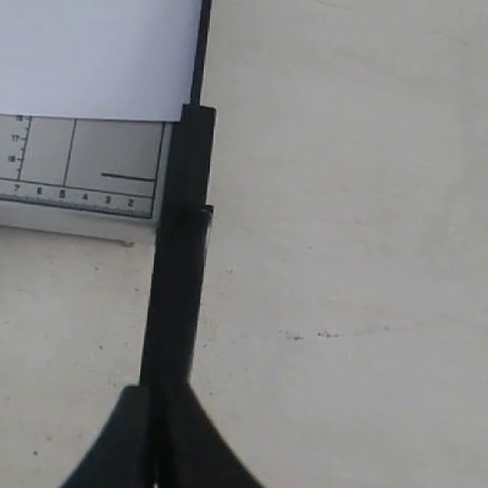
Q: Ignoring left-right and up-down, how far ahead of the fingers along the tool axis is the paper seen at (114, 60), in millimetres?
A: Approximately 200 millimeters.
Q: Exercise: find the lateral displacement from the fingertips to the paper seen at (114, 60). Use millimetres.
A: Something like 18 millimeters left.
